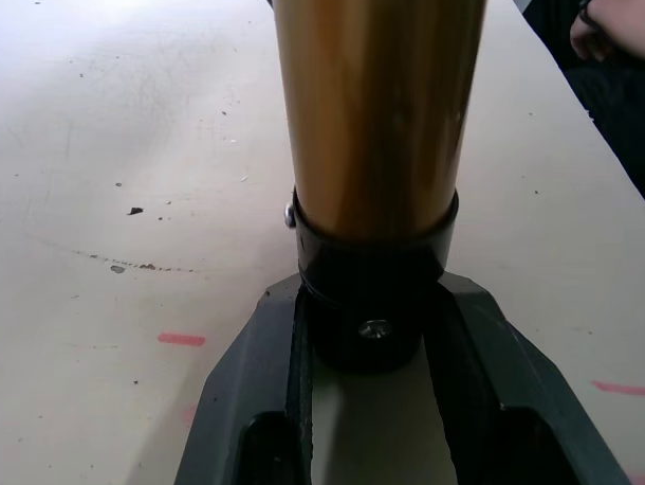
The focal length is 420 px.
**Looking at this photo, what's the depth of point 98,104? (in mm) No need to be exact. Don't use digits.**
one hundred eighty-five millimetres

**What is the depth value of point 134,211? (in mm) No need to be exact. Don't use digits.**
one hundred thirty-five millimetres

**Between point 37,456 and point 19,239, which is further from where the shot was taken?**
point 19,239

**How far is point 404,253 from where the picture was taken? (in mm) No need to be exact. Don't use digits.**
sixty-seven millimetres

**Determine whether point 139,131 is located at a distance greater than 400 millimetres from the camera.**
no

**How far is point 135,39 from me, looking through this camera? (in mm) No need to be exact. Don't use digits.**
two hundred thirty-nine millimetres

